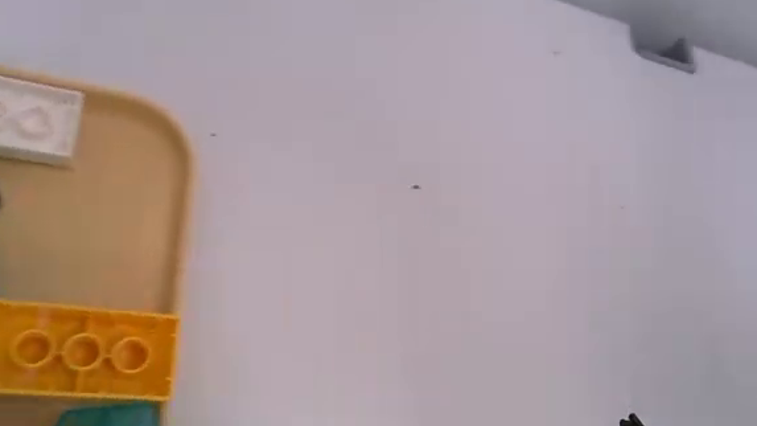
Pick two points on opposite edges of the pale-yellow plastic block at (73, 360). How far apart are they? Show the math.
Physical size ≈ 3.1 cm
Edges: (70, 395), (78, 307)
Apparent size = √((78 − 70)² + (395 − 307)²) = 88 px
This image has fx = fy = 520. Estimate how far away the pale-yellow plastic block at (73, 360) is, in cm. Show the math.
Distance from the camera = focal length × physical size / apparent size = 520 × 3.1 / 88 = 18.3 cm
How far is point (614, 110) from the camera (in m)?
0.36
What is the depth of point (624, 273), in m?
0.32
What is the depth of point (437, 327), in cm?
26.1
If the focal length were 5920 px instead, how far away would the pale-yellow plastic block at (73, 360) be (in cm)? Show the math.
Distance from the camera = focal length × physical size / apparent size = 5920 × 3.1 / 88 = 208.5 cm
